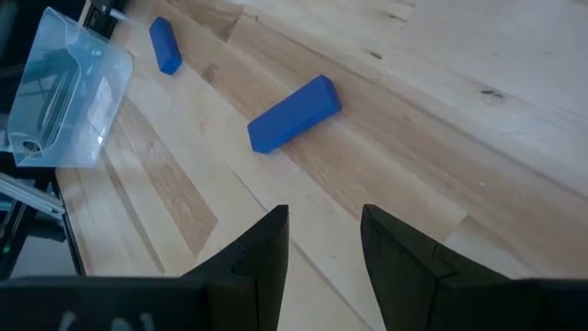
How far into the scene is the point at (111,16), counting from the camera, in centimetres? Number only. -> 45.4
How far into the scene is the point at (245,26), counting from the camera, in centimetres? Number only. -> 28.4
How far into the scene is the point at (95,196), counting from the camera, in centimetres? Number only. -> 42.6
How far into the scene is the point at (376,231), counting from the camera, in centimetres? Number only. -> 8.7
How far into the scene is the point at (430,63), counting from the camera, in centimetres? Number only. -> 17.7
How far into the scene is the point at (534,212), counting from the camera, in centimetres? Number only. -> 13.9
